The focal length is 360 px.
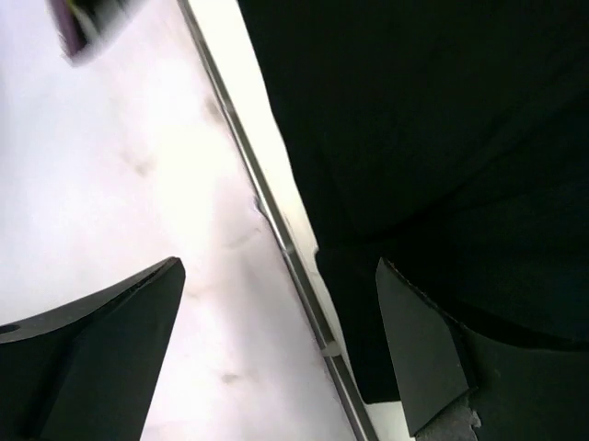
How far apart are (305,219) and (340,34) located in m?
0.098

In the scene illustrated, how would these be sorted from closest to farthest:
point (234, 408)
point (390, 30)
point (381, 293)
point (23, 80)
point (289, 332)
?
1. point (381, 293)
2. point (390, 30)
3. point (289, 332)
4. point (234, 408)
5. point (23, 80)

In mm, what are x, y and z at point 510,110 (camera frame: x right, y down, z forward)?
(92, -49, 152)

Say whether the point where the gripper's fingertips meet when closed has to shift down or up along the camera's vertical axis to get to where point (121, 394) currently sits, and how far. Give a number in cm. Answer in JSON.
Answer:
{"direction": "down", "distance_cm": 2.9}

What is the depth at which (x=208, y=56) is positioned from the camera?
0.724 feet

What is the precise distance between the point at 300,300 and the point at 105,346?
0.445 feet

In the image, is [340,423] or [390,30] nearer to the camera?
[390,30]

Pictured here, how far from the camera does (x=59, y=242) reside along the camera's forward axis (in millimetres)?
333

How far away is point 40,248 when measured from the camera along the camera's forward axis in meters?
0.351

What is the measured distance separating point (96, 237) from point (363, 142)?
0.799 feet

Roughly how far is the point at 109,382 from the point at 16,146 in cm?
36.4

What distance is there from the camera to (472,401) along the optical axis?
0.071m

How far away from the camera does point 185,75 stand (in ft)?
0.745

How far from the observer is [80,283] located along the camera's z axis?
326 mm

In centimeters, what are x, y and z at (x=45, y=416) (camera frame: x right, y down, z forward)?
(-4.9, 3.7, 6.9)

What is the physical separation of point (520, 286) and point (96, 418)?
167 mm

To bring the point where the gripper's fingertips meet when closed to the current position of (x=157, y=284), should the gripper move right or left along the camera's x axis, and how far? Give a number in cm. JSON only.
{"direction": "left", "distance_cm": 4.0}

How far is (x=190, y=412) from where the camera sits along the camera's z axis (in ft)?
0.920

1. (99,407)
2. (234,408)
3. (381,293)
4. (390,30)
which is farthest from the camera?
(234,408)

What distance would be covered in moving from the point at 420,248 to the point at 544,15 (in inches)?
4.26

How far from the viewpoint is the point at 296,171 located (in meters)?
0.203

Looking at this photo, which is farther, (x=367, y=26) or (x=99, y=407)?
(x=367, y=26)

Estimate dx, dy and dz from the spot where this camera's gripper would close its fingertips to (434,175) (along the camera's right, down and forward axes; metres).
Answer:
(0.072, -0.040, 0.019)

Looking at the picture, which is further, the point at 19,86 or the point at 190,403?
the point at 19,86

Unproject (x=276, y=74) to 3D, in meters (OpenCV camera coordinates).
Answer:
(-0.010, -0.084, 0.199)

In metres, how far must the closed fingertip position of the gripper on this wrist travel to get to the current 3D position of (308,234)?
0.062

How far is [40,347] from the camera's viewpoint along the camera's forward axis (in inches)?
2.59
